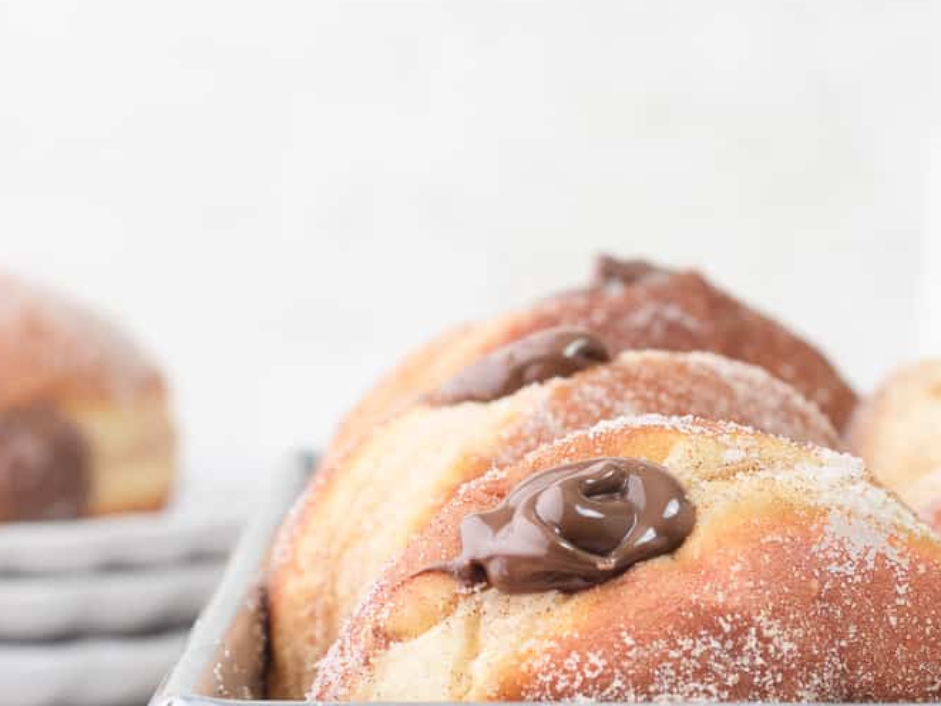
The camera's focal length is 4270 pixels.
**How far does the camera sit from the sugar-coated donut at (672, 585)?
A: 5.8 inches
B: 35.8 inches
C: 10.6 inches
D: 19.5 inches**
D

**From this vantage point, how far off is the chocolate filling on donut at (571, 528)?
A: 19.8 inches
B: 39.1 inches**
A

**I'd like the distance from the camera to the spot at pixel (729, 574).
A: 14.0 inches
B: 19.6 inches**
B

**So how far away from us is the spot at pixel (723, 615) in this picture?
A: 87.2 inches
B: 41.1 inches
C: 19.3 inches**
C

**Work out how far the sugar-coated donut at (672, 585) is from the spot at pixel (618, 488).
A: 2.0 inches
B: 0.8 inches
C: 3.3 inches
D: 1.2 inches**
B

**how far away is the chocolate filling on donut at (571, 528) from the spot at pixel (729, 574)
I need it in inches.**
0.8 inches

